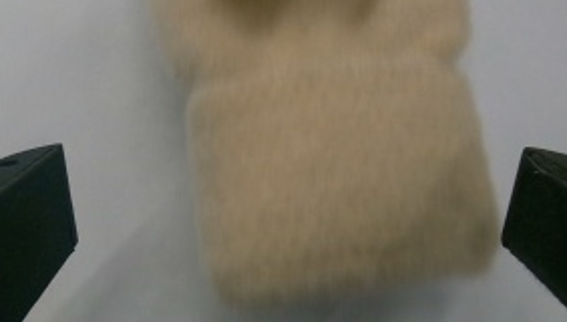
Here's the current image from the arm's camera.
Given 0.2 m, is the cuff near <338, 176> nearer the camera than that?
Yes.
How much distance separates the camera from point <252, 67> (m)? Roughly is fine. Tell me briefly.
Maybe 0.10 m.
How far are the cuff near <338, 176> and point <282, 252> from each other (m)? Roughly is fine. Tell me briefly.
Somewhere around 0.02 m.
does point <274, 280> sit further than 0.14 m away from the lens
No.
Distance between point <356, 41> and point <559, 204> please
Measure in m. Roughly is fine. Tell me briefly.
The distance is about 0.05 m.
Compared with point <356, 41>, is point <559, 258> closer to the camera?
Yes.
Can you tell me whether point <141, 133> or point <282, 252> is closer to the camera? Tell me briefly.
It's point <282, 252>.
